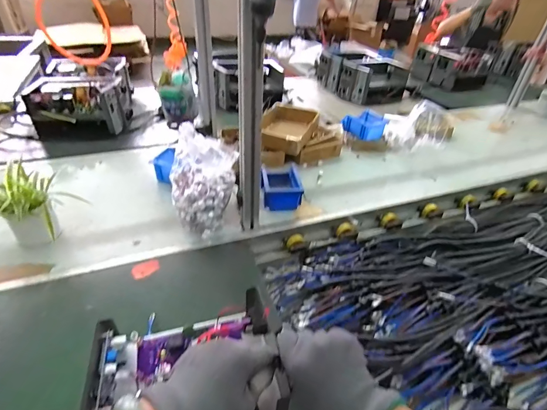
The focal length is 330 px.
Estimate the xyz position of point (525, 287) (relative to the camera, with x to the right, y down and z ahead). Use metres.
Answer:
(0.612, 0.200, 0.810)

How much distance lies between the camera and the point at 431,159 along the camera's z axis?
3.828ft

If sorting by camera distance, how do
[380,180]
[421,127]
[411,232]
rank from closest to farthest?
[411,232] < [380,180] < [421,127]

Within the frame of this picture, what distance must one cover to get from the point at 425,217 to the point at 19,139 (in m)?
1.37

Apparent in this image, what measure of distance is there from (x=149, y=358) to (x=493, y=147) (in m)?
1.34

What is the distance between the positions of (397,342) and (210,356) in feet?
1.60

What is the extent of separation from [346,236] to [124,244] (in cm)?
56.1

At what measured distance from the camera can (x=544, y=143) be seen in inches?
49.83

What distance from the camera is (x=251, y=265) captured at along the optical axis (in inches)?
30.84

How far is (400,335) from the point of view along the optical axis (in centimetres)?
69.2

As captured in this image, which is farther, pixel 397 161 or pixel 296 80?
pixel 296 80

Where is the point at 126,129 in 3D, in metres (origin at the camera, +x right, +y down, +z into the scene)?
(-0.554, -0.287, 1.263)

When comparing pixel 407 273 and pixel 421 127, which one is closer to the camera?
pixel 407 273

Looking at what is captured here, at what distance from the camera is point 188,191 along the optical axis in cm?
77.7

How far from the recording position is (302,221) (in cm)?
87.8

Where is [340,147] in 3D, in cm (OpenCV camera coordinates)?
(23.6, -20.2, 116.5)

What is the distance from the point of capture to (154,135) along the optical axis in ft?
4.16

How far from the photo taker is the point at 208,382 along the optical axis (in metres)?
0.30

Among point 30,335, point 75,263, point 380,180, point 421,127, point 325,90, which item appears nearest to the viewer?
point 30,335

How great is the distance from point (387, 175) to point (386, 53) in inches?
53.83

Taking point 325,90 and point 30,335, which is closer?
point 30,335

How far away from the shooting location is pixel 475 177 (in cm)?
105.8

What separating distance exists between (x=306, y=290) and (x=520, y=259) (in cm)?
58.2
